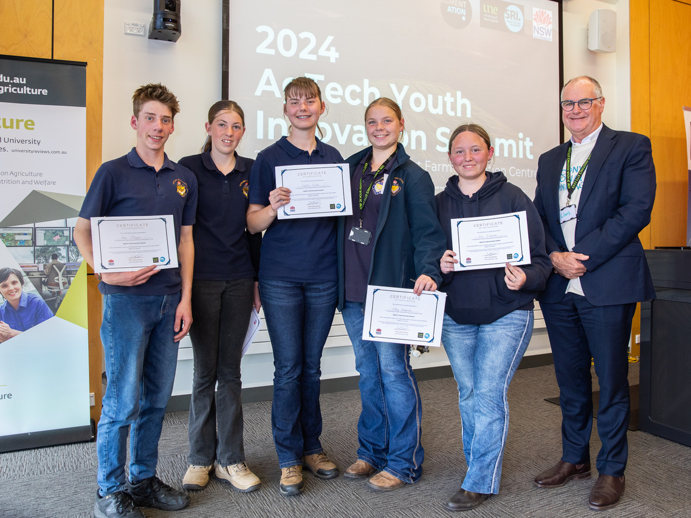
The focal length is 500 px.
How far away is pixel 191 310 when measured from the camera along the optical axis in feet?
6.78

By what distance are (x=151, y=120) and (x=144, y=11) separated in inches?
69.6

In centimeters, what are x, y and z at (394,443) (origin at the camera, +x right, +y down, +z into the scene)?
(22, 82, 221)

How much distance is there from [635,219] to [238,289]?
5.41 feet

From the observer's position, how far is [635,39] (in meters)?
4.78

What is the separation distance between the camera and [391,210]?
6.73 ft

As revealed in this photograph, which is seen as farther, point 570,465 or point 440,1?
point 440,1

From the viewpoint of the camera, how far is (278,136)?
3.56 m

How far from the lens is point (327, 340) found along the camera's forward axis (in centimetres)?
365

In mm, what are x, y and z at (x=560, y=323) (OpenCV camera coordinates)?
(959, 288, 2227)

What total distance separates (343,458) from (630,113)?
13.9ft

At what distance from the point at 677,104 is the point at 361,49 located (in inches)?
135

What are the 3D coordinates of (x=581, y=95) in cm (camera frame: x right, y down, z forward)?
(100, -69, 211)

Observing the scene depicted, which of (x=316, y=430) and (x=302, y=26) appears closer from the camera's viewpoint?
(x=316, y=430)

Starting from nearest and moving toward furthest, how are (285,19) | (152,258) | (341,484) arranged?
(152,258) < (341,484) < (285,19)

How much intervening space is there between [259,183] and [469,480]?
1502mm

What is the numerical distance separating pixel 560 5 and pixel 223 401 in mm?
4489

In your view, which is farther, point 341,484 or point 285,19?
point 285,19

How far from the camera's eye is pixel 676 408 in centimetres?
274

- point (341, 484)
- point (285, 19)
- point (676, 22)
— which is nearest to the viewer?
point (341, 484)

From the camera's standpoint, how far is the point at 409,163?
83.5 inches

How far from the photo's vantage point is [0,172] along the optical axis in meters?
2.64

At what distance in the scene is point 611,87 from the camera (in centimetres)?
484
